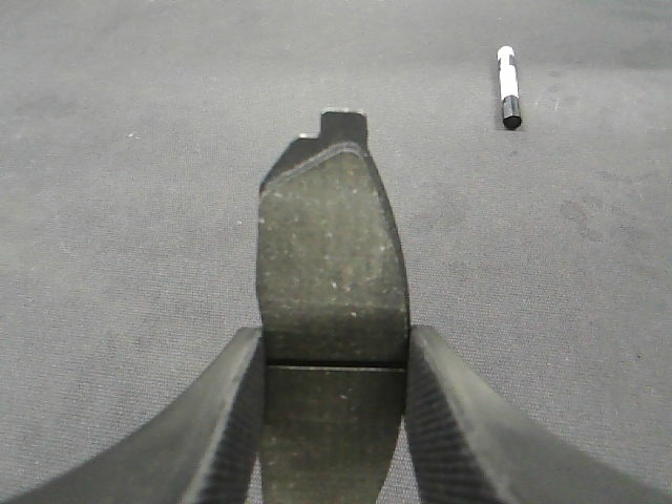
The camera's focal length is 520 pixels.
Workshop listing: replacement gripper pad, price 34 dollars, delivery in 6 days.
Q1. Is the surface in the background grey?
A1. Yes, it's grey.

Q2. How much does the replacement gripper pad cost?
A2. 34 dollars

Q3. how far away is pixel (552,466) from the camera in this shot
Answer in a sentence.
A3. Pixel (552,466) sits about 66 mm away.

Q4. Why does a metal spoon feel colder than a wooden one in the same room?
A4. Metal conducts heat away from your hand faster than wood does.

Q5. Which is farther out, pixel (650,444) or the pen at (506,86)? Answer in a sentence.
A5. The pen at (506,86) is the farther one.

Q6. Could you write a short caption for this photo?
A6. A gripper holds a dark, flat, worn-looking object above a grey cloth surface.

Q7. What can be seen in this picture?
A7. Two dark gripper fingers are around a flat, dark greenish-brown object with a black edge, and a small black and white cylinder lies on the grey fabric behind it.

